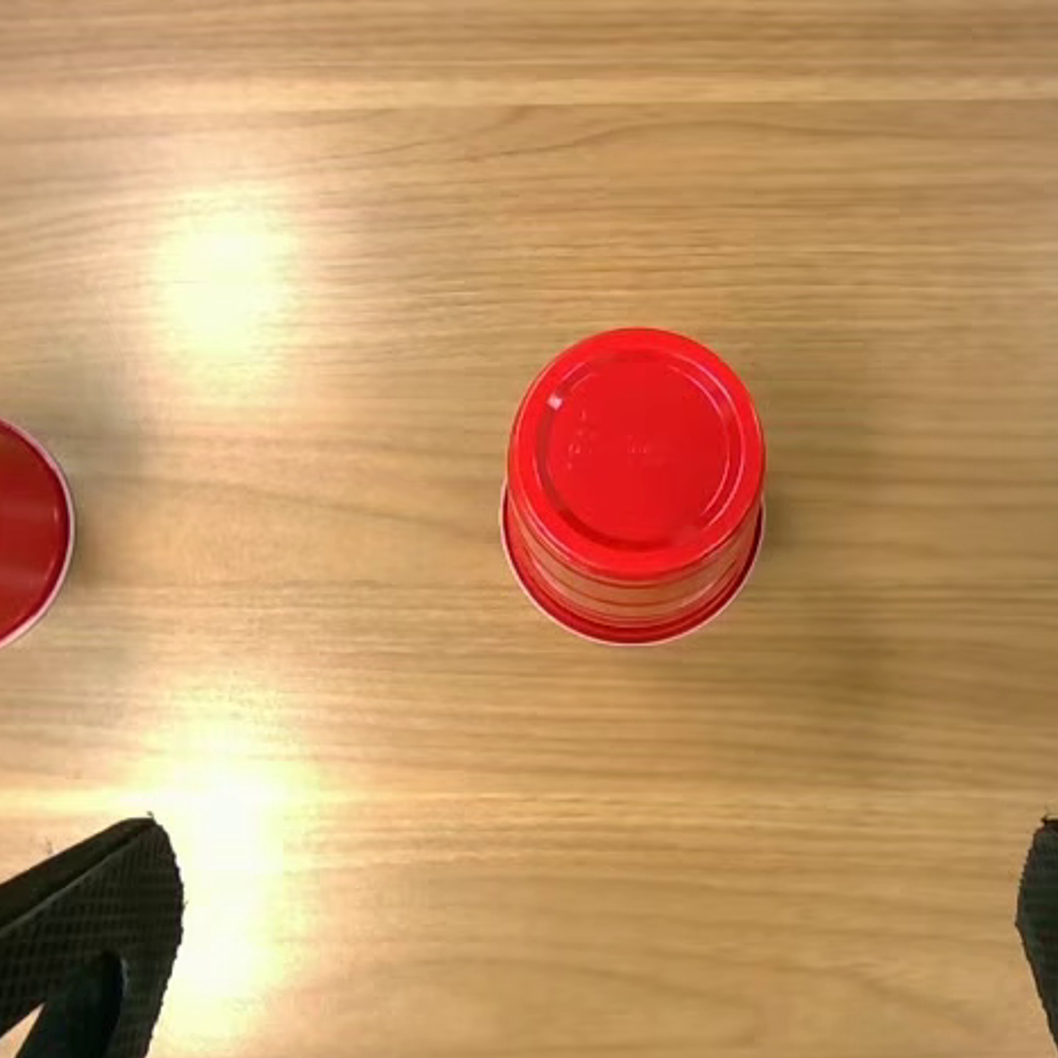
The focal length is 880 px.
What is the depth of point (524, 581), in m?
0.32
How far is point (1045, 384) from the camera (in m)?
0.33
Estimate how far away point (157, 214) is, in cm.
34.3
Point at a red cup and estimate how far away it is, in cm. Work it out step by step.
Pixel: (637, 447)
Endpoints: (505, 480), (763, 491)
Span in the image = √((763 − 505)² + (491 − 480)²) = 258 px
True span ≈ 6.3 cm
Depth = focal length × true span ÷ span in the image = 880 × 6.3 ÷ 258 = 21.5 cm
